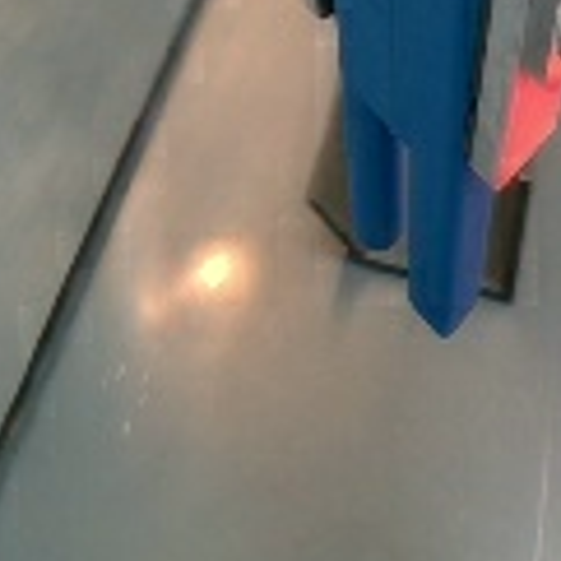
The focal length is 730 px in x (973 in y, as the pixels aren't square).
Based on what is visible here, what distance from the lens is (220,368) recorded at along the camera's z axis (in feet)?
1.209

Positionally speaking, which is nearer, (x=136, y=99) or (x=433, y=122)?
(x=433, y=122)

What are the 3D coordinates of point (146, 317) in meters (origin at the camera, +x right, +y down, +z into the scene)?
(-0.068, 0.014, 0.388)

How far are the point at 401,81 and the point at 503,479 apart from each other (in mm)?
225

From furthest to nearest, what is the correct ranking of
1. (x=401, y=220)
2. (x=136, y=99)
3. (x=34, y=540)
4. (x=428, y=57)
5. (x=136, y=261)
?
(x=136, y=99)
(x=136, y=261)
(x=34, y=540)
(x=401, y=220)
(x=428, y=57)

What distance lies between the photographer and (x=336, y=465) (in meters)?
0.339

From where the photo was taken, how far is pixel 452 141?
13.1cm

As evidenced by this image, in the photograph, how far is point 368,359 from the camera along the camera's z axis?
1.176 feet

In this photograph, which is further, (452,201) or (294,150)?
(294,150)

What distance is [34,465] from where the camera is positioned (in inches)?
14.27

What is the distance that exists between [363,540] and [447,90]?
0.229 m

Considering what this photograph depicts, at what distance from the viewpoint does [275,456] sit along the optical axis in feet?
1.134

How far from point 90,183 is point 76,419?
98mm

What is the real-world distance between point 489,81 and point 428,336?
9.91 inches

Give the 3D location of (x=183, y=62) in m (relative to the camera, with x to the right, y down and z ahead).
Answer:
(-0.060, -0.103, 0.462)

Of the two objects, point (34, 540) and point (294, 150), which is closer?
point (34, 540)

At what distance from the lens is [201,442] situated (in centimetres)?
35.4

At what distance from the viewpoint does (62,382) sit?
379mm

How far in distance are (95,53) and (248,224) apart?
11.8cm

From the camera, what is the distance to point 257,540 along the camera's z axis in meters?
0.331

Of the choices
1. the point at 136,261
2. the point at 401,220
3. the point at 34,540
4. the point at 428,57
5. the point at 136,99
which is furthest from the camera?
the point at 136,99

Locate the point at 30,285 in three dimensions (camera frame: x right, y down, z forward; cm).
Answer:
(-12.3, 0.1, 38.1)

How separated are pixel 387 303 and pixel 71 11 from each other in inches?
8.60
